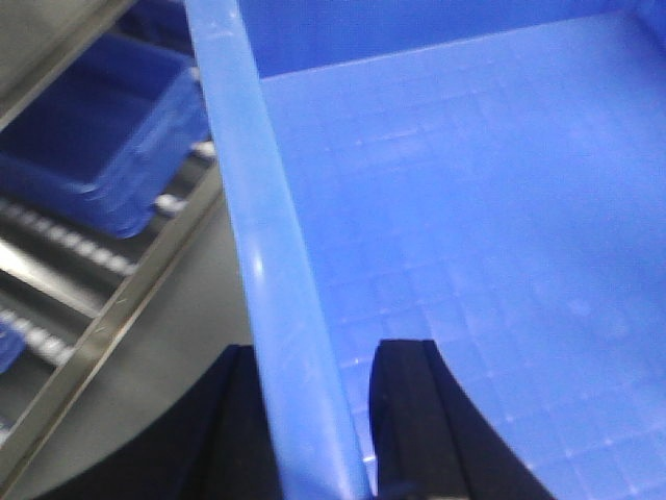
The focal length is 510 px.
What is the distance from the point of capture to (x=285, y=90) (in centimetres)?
34.5

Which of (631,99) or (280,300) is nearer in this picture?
(280,300)

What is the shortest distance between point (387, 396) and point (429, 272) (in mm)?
188

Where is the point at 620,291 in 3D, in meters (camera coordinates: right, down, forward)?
(0.172, 0.037, 0.299)

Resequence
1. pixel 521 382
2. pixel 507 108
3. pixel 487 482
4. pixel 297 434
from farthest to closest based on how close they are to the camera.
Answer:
pixel 507 108, pixel 521 382, pixel 297 434, pixel 487 482

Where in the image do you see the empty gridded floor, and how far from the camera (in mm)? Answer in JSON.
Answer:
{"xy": [489, 207], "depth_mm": 294}

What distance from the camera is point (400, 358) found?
100 millimetres

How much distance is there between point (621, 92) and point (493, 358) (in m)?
0.216

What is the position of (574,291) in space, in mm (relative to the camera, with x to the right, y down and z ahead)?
(135, 34, 277)

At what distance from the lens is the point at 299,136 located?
0.322 meters

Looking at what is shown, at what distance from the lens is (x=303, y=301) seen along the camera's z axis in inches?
4.23

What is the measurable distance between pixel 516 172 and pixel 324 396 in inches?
9.15

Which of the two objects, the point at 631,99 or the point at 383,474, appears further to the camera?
the point at 631,99

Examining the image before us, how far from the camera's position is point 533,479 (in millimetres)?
71

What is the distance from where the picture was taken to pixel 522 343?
268 millimetres

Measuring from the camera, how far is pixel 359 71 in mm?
344

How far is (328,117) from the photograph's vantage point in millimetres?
327

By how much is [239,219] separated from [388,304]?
17.6 cm
